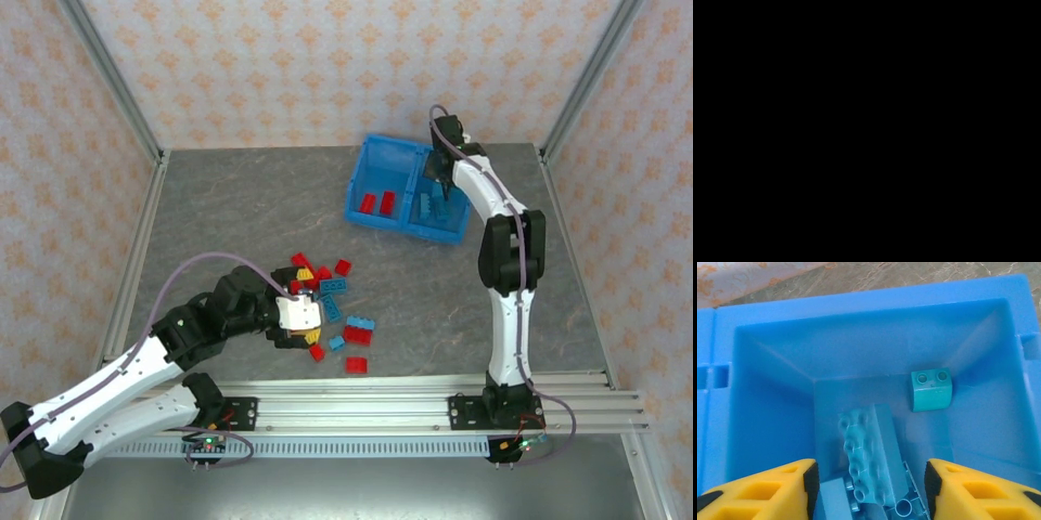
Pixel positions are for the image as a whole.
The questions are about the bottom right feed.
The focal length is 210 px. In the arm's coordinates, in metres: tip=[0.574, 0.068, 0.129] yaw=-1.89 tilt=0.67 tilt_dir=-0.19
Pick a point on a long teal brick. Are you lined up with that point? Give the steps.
Long teal brick: at (869, 461)
Where the gripper would land if lowered vertically: (879, 455)
Offset right in the image ≈ -0.008 m
Offset up in the image ≈ -0.004 m
Image right, in the arm's axes = (cos(yaw), sin(yaw)) = (cos(-1.89), sin(-1.89)) = (-0.314, -0.949)
Image up, in the arm's axes = (-sin(yaw), cos(yaw)) = (0.949, -0.314)
Move = offset right × image right + offset up × image up = -0.008 × (-0.314, -0.949) + (-0.004) × (0.949, -0.314) = (-0.001, 0.009) m
New position = tip + move = (0.574, 0.068) + (-0.001, 0.009) = (0.573, 0.077) m
Distance to move = √((-0.001)² + 0.009²) = 0.009 m
Lined up (within 0.02 m)? 0.009 < 0.02, so yes
